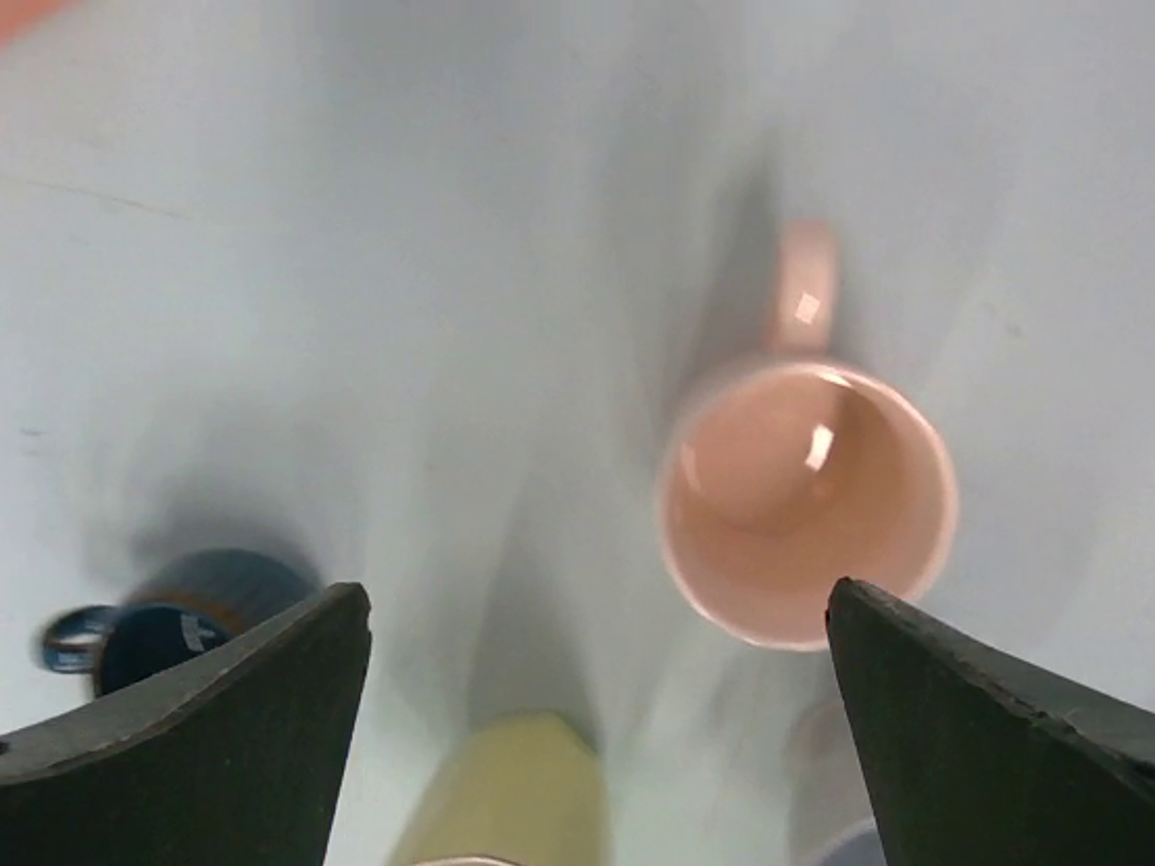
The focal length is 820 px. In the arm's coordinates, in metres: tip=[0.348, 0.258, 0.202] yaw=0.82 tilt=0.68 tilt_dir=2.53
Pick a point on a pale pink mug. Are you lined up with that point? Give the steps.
Pale pink mug: at (805, 478)
Spot straight below the gripper: (654, 449)
Gap right in the picture ≈ 0.060 m
Gap up in the picture ≈ -0.011 m
Picture right, in the arm's axes = (cos(yaw), sin(yaw)) = (cos(0.82), sin(0.82)) = (0.682, 0.731)
Picture up, in the arm's axes = (-sin(yaw), cos(yaw)) = (-0.731, 0.682)
Move = gap right * picture right + gap up * picture up = 0.060 * (0.682, 0.731) + (-0.011) * (-0.731, 0.682) = (0.049, 0.036) m
Goal = tip + move = (0.348, 0.258) + (0.049, 0.036) = (0.397, 0.294) m
Length of the move = sqrt(0.049^2 + 0.036^2) = 0.061 m
Lined up (within 0.02 m)? 0.061 >= 0.02, so no
